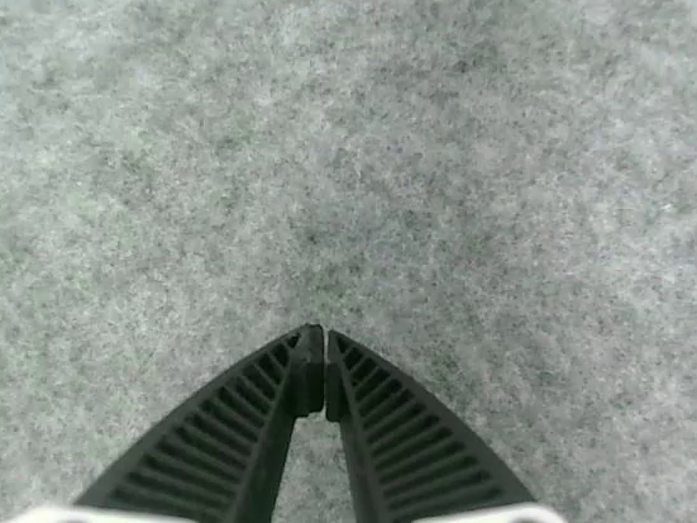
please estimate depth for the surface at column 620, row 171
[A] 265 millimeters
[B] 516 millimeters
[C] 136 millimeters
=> [C]
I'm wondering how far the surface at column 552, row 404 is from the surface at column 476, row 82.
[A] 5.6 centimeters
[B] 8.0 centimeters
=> [B]
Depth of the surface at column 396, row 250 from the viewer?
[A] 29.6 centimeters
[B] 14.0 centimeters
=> [B]
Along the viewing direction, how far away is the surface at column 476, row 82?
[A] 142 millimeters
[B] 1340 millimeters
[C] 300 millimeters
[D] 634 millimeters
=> [A]
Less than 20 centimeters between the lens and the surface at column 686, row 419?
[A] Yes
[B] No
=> [A]
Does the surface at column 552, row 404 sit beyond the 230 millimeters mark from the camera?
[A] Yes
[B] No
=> [B]
